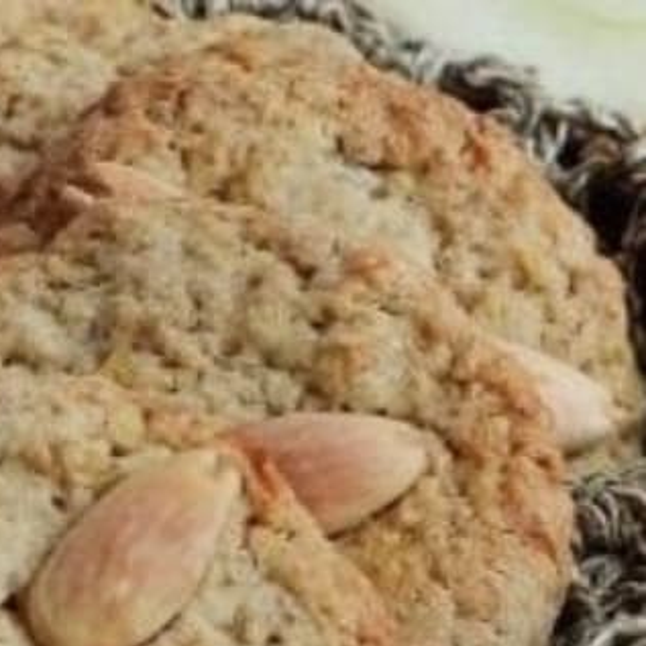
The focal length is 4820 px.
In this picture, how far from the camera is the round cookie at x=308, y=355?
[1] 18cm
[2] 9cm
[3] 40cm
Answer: [3] 40cm
